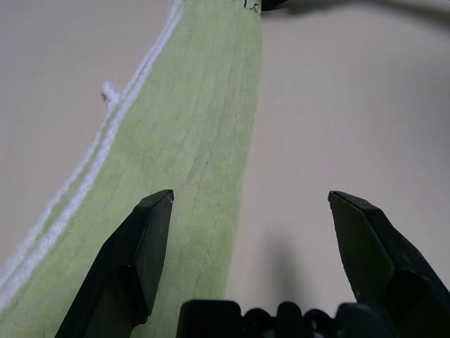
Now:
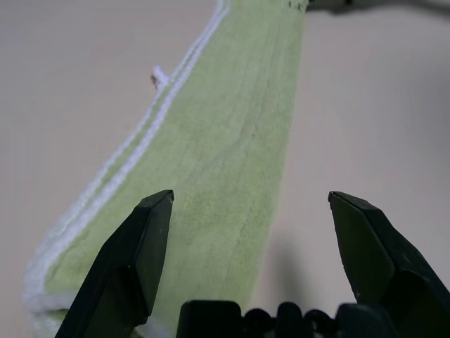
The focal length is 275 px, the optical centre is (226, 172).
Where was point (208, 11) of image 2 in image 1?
[163, 16]
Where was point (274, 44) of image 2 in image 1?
[232, 53]
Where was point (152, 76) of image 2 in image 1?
[102, 93]
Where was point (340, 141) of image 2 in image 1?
[299, 164]
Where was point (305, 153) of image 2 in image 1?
[263, 180]
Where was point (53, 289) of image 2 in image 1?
out of view
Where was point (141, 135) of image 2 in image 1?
[85, 168]
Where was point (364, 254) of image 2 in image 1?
on the gripper
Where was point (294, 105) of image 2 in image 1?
[252, 124]
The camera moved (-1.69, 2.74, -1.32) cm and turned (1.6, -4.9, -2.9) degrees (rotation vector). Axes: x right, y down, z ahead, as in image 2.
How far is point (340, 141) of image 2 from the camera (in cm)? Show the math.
Same point in image 1: (299, 164)
Lens distortion: small
With the camera's turn undone = (299, 164) rotated by (-1.6, 4.9, 2.9) degrees = (325, 176)
Shift in y = 176 - 141 = 35 px
Pixels from centre = 176 - 172 = 4 px
Depth = (focal length * move down - pixels from centre * move ahead) / shift = (275 * 2.74 - 4 * (-1.32)) / 35 = (753.5 - (-5.28)) / 35 = 758.78 / 35 = 21.7 cm
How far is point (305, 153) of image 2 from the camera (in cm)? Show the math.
Same point in image 1: (263, 180)
Lens distortion: small
With the camera's turn undone = (263, 180) rotated by (-1.6, 4.9, 2.9) degrees = (287, 190)
Shift in y = 190 - 153 = 37 px
Pixels from centre = 190 - 172 = 18 px
Depth = (focal length * move down - pixels from centre * move ahead) / shift = (275 * 2.74 - 18 * (-1.32)) / 37 = (753.5 - (-23.76)) / 37 = 777.26 / 37 = 21.0 cm
